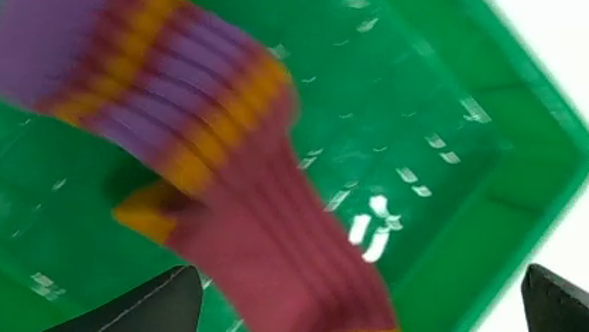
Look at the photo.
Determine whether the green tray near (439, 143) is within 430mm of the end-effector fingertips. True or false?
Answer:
true
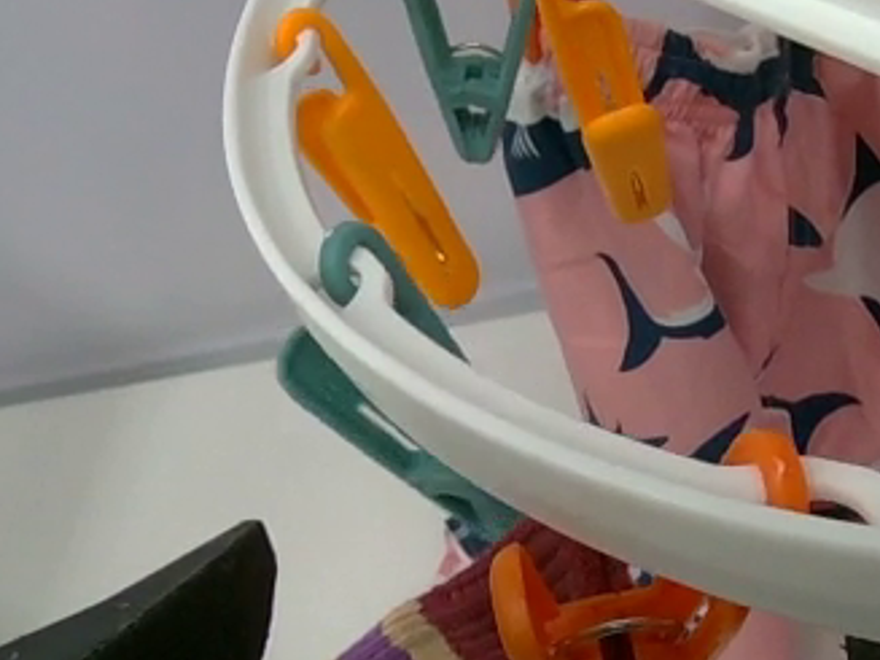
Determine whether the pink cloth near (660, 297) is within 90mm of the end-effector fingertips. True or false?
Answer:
false
